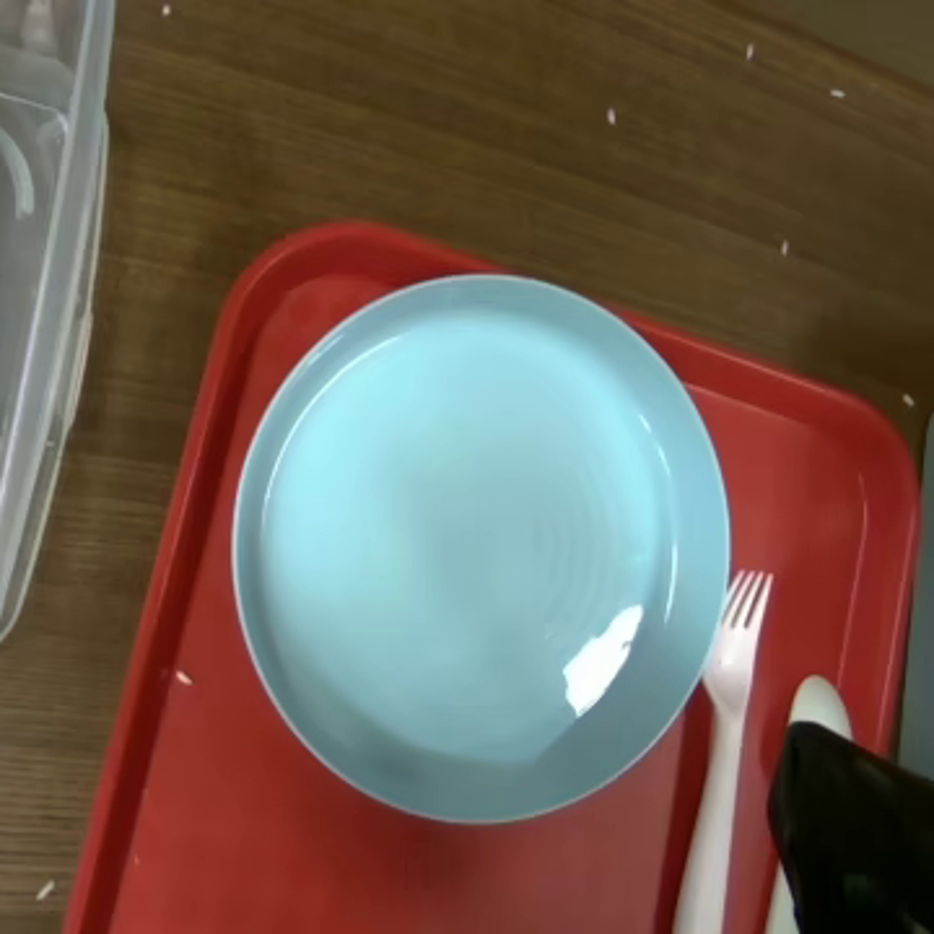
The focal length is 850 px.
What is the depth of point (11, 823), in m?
0.259
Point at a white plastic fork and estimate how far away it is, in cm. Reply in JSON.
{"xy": [727, 673], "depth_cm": 32.7}
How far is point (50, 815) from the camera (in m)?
0.263
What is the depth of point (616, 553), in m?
0.317
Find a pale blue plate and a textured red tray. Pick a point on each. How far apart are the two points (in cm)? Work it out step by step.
Pale blue plate: at (486, 533), depth ≈ 30.4 cm
Textured red tray: at (239, 844), depth ≈ 27.6 cm
Difference across the image ≈ 13.2 cm
Depth difference = 30.4 − 27.6 = 2.8 cm
Total distance = √(difference across the image² + depth difference²) = √(13.2² + 2.8²) = 13.5 cm
